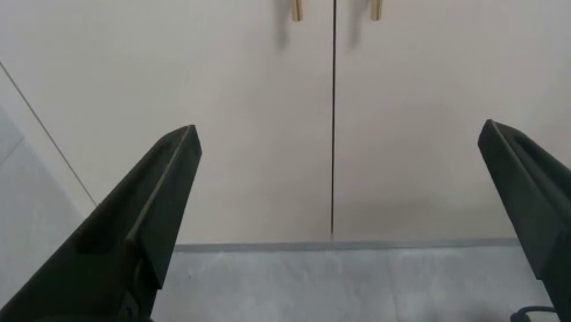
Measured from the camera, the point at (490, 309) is 0.70 metres away.
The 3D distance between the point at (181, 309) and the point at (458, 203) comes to 0.55 metres.
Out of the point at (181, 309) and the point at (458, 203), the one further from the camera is the point at (181, 309).
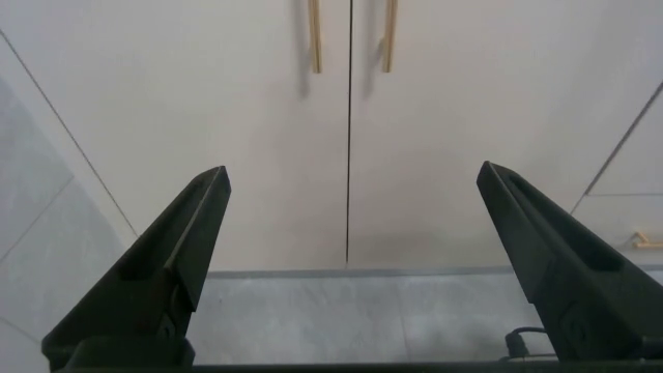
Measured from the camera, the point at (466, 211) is 0.57 metres away.
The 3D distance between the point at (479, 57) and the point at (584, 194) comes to 0.34 metres.
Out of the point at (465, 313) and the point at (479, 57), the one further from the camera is the point at (465, 313).
